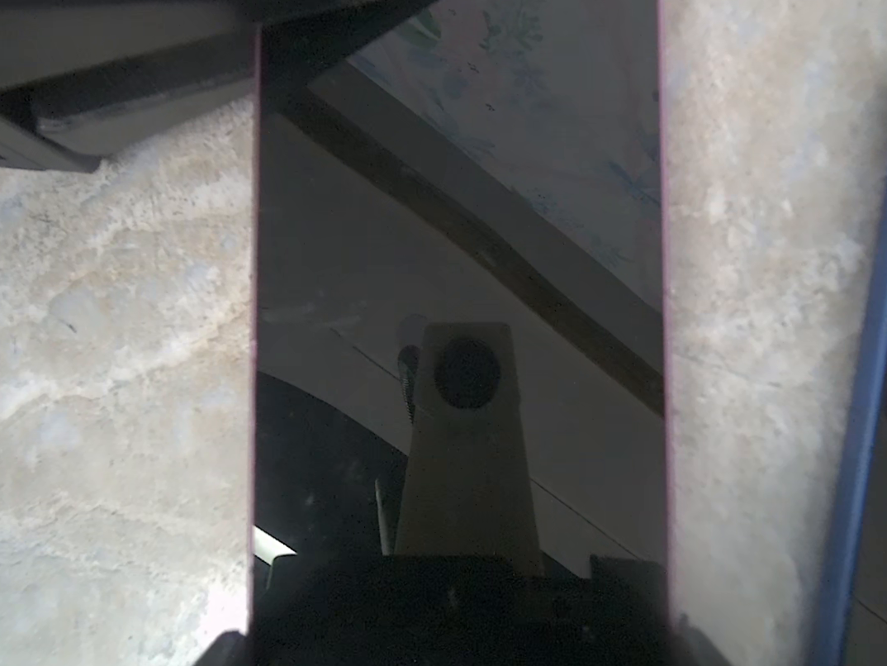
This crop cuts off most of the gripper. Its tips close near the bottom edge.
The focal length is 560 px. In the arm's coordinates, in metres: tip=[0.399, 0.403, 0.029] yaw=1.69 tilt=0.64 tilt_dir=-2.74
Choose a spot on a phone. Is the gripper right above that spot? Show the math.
Phone: pixel (463, 616)
Spot straight below the gripper: (451, 665)
Gap right in the image ~ 0.003 m
Gap up in the image ~ 0.009 m
Image right, in the arm's axes = (cos(yaw), sin(yaw)) = (cos(1.69), sin(1.69)) = (-0.119, 0.993)
Image up, in the arm's axes = (-sin(yaw), cos(yaw)) = (-0.993, -0.119)
Move = gap right * image right + gap up * image up = 0.003 * (-0.119, 0.993) + 0.009 * (-0.993, -0.119) = (-0.009, 0.002) m
Goal = tip + move = (0.399, 0.403) + (-0.009, 0.002) = (0.390, 0.405) m
Distance to move = sqrt((-0.009)**2 + 0.002**2) = 0.009 m
Lined up (within 0.02 m)? 0.009 < 0.02, so yes
